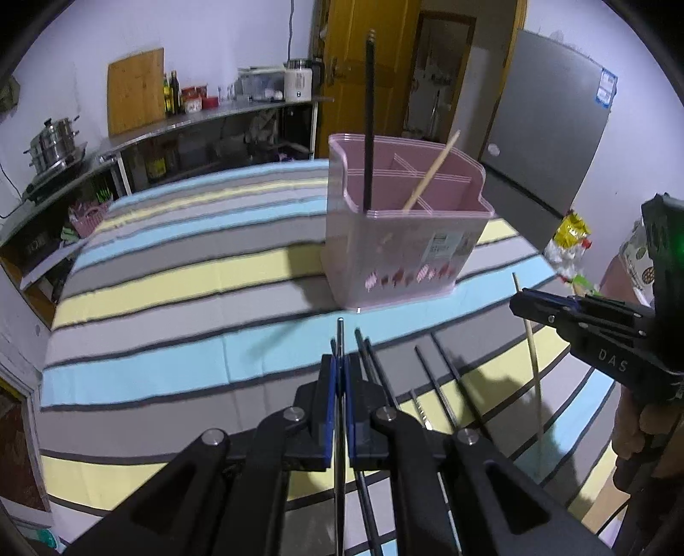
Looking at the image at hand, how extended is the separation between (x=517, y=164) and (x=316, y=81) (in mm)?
1066

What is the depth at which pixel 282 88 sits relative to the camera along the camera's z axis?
1066 mm

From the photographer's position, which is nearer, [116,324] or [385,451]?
[385,451]

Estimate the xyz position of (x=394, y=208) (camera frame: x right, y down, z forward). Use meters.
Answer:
(0.051, -0.078, 0.227)

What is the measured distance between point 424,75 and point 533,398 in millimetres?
4116

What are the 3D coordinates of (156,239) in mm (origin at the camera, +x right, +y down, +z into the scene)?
(-250, -75, 293)

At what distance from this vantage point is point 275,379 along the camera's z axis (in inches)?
7.97

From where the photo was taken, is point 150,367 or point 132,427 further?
point 150,367

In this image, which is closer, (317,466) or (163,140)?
(317,466)

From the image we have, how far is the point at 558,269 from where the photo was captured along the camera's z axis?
101.6cm

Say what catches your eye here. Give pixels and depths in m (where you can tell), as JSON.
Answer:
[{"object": "striped tablecloth", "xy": [171, 308], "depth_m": 0.230}, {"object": "thin metal chopstick", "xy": [341, 329]}, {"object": "steel counter", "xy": [187, 118], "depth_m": 0.829}, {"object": "pink utensil basket", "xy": [406, 240], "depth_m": 0.207}, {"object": "grey fridge", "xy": [552, 141]}, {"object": "wooden chopstick", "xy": [532, 355]}]

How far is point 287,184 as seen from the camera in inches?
16.70

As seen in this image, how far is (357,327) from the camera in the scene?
245 millimetres

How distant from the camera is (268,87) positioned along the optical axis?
3.525 ft

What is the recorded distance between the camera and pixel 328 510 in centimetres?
14.0

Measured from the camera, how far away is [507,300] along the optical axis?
11.27 inches

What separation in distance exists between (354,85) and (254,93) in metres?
0.63

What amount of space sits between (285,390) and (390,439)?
0.14 m
